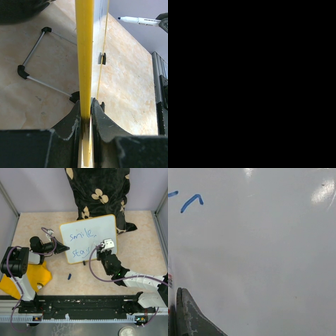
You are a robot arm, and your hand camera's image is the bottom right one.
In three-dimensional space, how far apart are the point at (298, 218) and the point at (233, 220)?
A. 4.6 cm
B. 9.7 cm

A

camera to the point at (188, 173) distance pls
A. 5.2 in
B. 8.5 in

B

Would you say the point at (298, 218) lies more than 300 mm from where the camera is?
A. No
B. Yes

A

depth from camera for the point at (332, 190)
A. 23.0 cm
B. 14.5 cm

A

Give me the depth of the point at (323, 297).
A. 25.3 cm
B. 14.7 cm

A

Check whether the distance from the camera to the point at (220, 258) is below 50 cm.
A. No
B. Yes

B

